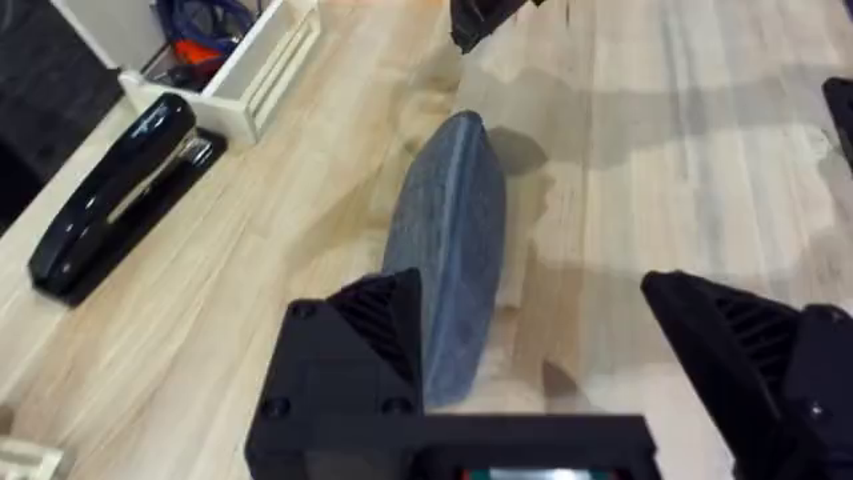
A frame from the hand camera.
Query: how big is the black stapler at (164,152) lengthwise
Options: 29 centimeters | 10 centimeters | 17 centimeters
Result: 17 centimeters
